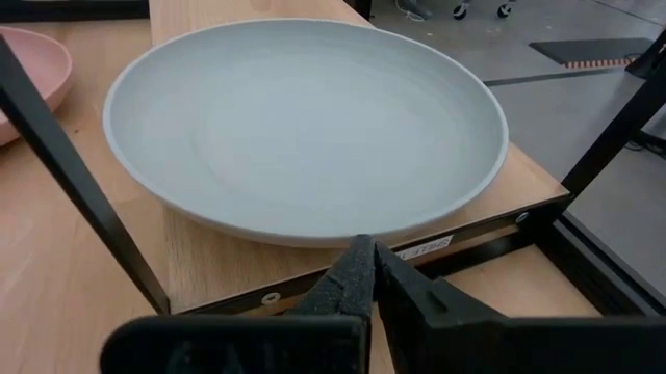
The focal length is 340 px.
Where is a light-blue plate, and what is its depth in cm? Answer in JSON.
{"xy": [302, 124], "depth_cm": 19.6}
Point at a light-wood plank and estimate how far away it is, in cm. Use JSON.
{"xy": [208, 259], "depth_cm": 12.7}
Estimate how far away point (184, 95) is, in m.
0.19
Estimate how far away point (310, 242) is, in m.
0.11
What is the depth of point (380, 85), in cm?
21.8
